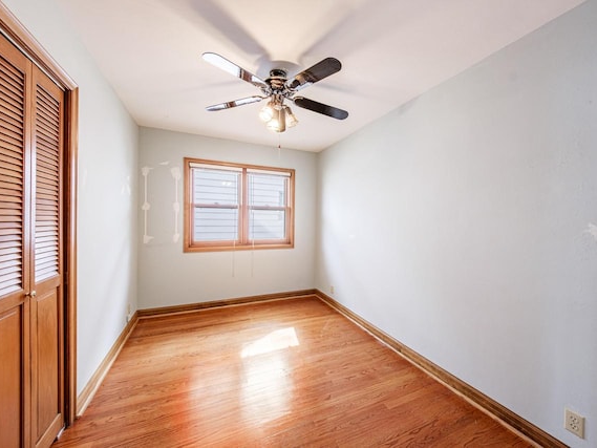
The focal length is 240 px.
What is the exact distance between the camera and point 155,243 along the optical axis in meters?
3.27

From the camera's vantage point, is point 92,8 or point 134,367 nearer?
point 92,8

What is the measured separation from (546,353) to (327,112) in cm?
219

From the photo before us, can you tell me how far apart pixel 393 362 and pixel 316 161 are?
3.13m

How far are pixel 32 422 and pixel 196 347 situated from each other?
4.28 feet

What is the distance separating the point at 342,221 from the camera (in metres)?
3.42

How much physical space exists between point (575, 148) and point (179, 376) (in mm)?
3170

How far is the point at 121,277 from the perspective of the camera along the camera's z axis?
251 centimetres

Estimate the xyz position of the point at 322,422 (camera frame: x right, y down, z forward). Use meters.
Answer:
(0.17, 1.33, 1.58)

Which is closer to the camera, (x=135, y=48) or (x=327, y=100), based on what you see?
(x=135, y=48)

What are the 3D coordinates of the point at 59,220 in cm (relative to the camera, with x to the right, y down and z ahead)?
(-144, -2, 148)

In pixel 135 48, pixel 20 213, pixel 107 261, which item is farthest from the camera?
pixel 107 261

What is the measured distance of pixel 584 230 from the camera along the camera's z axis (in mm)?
1229

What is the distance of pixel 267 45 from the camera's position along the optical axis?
163 centimetres

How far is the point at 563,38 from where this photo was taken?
4.25 ft

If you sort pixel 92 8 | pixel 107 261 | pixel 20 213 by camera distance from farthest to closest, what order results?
pixel 107 261, pixel 92 8, pixel 20 213

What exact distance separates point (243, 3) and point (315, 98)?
1096 millimetres

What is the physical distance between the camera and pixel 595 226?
119 centimetres

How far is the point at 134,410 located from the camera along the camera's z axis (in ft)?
5.53

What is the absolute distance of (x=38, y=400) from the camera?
131cm

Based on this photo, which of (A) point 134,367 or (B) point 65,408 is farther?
(A) point 134,367

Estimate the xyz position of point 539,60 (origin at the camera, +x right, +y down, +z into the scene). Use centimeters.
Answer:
(147, -100, 139)

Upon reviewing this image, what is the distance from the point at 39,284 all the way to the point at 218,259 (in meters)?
2.30
